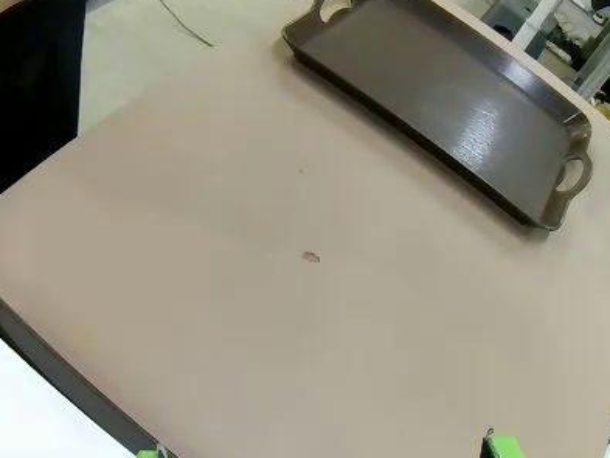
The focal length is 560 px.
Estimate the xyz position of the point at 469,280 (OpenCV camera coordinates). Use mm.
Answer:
(166, 49, 547)

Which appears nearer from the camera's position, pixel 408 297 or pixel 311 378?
pixel 311 378

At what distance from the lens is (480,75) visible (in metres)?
0.75

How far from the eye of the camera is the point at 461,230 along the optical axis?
58.1 cm

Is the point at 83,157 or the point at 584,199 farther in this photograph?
the point at 584,199

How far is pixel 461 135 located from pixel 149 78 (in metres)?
1.42

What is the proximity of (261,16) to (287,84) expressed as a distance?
5.604ft

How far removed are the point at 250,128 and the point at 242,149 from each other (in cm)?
3.2

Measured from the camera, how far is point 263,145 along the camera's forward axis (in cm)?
56.1

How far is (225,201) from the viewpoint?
0.51 m

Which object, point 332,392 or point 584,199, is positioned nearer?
point 332,392

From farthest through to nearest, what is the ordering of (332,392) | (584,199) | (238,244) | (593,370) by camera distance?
(584,199) > (593,370) > (238,244) > (332,392)

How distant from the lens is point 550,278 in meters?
0.59

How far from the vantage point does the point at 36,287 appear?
1.340 ft

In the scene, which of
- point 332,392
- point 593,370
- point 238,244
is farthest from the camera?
point 593,370

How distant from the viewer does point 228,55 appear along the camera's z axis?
624 mm

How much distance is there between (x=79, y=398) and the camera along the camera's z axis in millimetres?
360

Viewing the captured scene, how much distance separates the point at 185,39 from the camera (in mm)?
1967

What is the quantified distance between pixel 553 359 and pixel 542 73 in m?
0.50

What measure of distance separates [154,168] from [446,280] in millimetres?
299

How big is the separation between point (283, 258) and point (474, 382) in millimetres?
208

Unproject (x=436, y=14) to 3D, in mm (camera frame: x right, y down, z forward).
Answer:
(192, -319, 774)

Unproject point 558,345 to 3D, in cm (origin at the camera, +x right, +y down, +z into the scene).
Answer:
(26.7, 11.7, 53.9)
